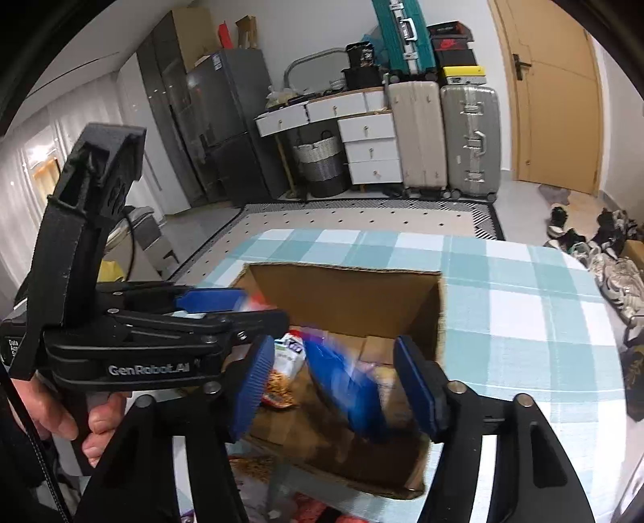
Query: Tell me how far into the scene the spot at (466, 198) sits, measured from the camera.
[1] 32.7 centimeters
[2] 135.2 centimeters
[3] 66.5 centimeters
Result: [2]
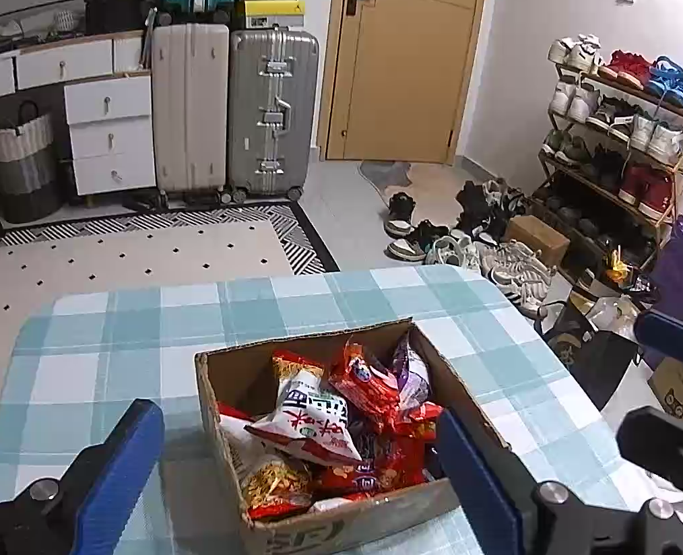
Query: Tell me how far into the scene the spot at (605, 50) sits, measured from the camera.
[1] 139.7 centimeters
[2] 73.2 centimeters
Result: [1]
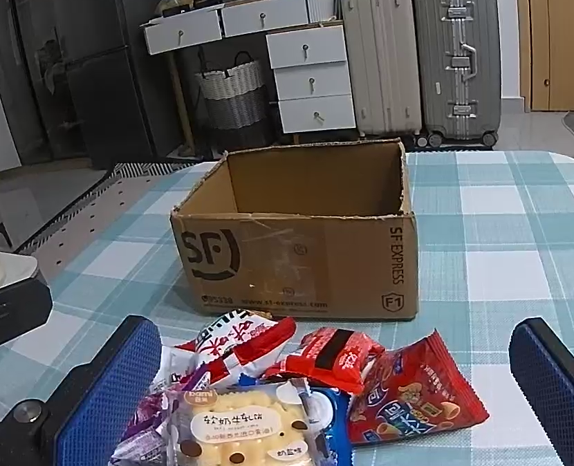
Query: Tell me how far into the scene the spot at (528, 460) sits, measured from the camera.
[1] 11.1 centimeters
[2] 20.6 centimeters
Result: [2]
